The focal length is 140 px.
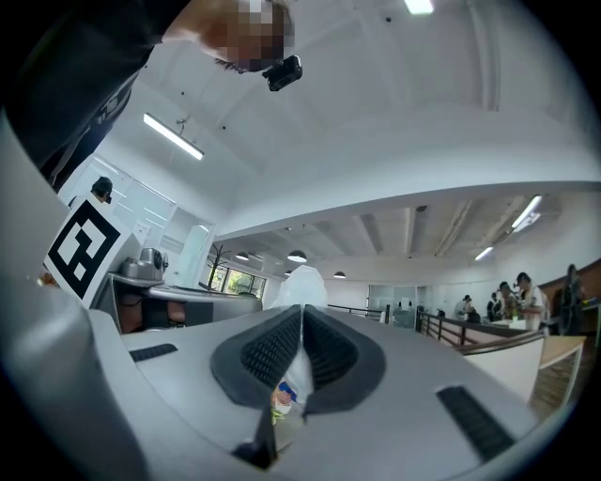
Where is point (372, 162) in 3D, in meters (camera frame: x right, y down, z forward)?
(0.736, -0.798, 1.283)

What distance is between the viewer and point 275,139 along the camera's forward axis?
228.6cm

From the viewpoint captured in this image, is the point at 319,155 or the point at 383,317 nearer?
the point at 319,155

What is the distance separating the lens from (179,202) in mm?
2533

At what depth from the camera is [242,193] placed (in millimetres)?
3066

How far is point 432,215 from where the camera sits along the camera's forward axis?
2664mm

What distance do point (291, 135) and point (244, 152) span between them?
111.5 cm

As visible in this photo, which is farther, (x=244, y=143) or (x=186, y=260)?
(x=186, y=260)

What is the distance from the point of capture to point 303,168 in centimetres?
196.3

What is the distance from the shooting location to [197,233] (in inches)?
121.30

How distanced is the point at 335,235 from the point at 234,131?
12.972ft

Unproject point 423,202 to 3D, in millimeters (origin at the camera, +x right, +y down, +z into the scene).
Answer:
(1036, -306, 962)

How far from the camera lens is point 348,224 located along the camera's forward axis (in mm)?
3952

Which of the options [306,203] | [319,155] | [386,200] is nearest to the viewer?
[386,200]

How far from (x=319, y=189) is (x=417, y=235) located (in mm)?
3768

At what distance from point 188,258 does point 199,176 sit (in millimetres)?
2014

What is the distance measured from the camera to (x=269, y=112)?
1.833 meters
